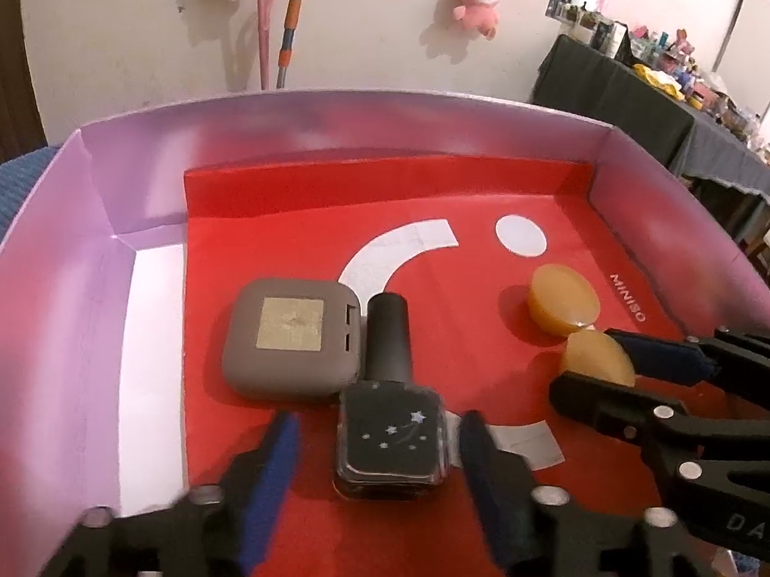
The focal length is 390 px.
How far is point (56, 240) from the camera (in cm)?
11.0
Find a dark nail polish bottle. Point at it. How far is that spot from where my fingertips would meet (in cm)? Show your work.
Where the fingertips would meet: pixel (375, 422), depth ≈ 13.1 cm
Dark nail polish bottle: pixel (391, 435), depth ≈ 11.2 cm
Forward = object depth - fingertip depth = 11.2 - 13.1 = -1.9 cm
Right of the fingertips ≈ 0.5 cm
Down from the fingertips ≈ -0.1 cm
Straight-line distance = sqrt(forward^2 + right^2 + down^2) = sqrt((-1.9)^2 + 0.5^2 + (-0.1)^2) = 2.0 cm
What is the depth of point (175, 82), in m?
0.93
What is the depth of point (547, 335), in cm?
17.1
